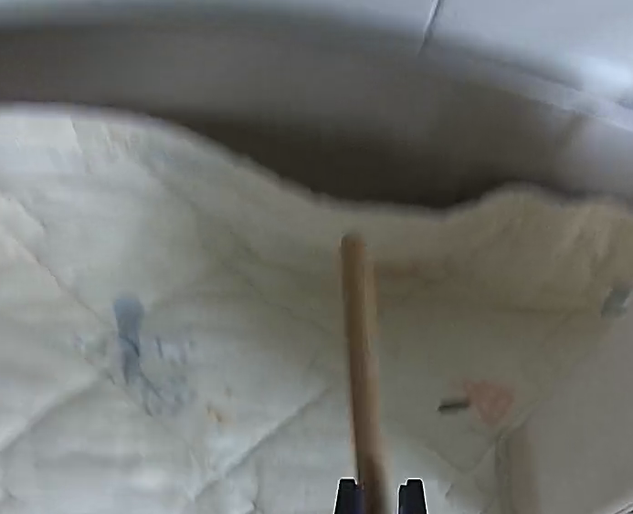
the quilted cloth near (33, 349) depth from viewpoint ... 21cm
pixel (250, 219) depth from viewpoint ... 23cm
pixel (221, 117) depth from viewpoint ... 21cm
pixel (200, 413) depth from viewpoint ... 20cm
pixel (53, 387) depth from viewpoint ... 20cm
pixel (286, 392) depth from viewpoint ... 22cm
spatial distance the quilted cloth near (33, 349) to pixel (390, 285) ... 16cm
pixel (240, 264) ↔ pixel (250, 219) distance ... 3cm
